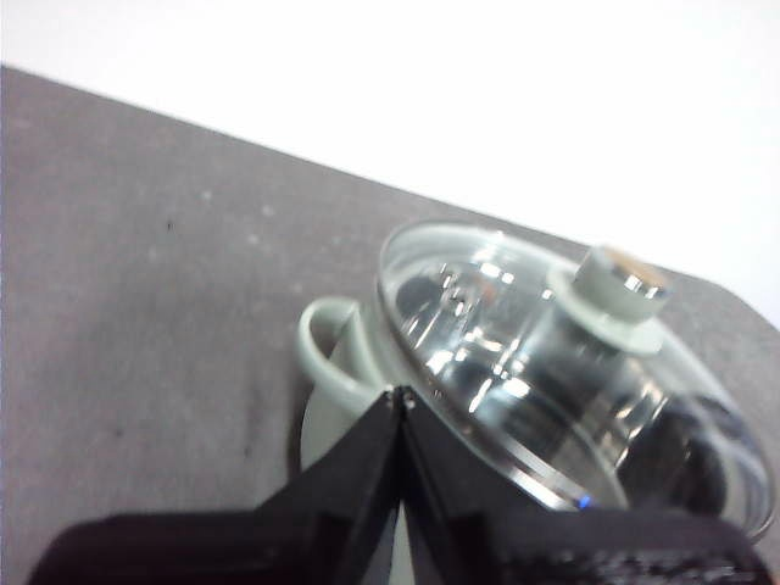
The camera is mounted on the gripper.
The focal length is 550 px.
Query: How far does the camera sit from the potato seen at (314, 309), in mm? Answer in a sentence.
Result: I can't spot any potato.
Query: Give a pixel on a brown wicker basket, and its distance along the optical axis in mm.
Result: I don't see any brown wicker basket in this image.
Query: Where in the image can you see a knob?
Result: (616, 291)
